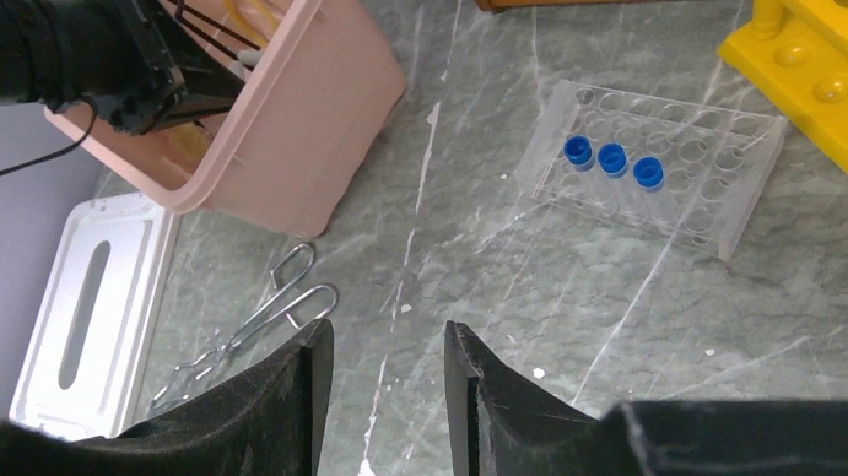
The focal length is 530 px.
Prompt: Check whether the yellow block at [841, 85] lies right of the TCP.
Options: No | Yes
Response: Yes

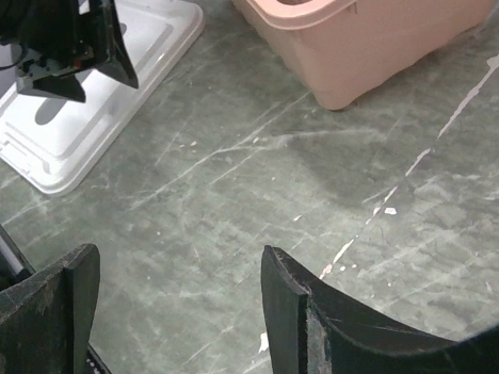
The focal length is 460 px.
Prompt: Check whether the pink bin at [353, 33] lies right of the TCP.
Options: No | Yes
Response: Yes

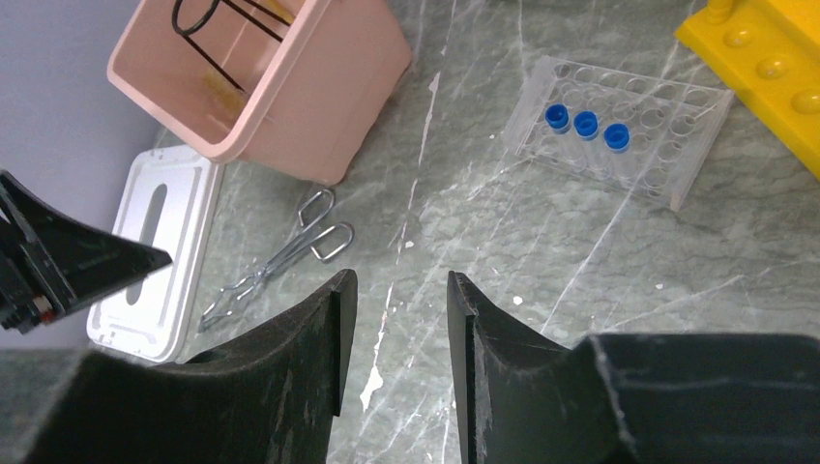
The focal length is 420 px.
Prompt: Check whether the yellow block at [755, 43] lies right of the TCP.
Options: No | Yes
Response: Yes

